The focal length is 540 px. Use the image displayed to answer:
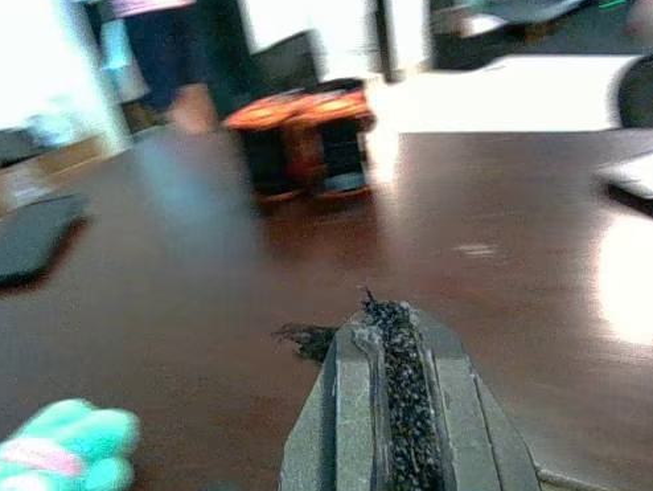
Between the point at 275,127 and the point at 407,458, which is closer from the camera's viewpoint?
the point at 407,458

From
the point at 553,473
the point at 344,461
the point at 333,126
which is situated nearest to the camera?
the point at 344,461

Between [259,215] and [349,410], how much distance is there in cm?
41.2

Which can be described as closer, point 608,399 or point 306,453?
point 306,453

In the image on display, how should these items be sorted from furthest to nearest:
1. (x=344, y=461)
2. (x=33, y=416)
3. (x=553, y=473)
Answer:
(x=33, y=416) > (x=553, y=473) > (x=344, y=461)

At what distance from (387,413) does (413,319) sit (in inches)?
0.96

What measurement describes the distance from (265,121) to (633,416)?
38.4 centimetres

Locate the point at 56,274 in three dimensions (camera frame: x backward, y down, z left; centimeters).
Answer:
(-46.4, 2.5, 23.4)

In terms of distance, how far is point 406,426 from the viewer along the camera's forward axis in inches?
2.94

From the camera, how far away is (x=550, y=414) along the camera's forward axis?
9.03 inches

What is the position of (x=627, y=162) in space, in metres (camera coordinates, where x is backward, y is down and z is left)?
(-0.405, -0.064, -0.230)

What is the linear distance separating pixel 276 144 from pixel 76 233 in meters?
0.221

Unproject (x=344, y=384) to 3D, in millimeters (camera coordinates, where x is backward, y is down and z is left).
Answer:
(-81, 21, -3)

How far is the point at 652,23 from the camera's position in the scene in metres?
0.884

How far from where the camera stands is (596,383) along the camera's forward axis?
0.784 feet

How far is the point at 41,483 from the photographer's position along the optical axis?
8.52 inches

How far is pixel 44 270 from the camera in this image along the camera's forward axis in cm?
47.8

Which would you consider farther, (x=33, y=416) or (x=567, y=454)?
(x=33, y=416)

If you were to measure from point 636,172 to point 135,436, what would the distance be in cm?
37.4

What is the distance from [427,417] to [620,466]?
0.172m

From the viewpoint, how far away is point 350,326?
9.6cm

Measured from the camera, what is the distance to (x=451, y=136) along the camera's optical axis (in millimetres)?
540

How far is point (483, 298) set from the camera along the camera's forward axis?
30.9 centimetres
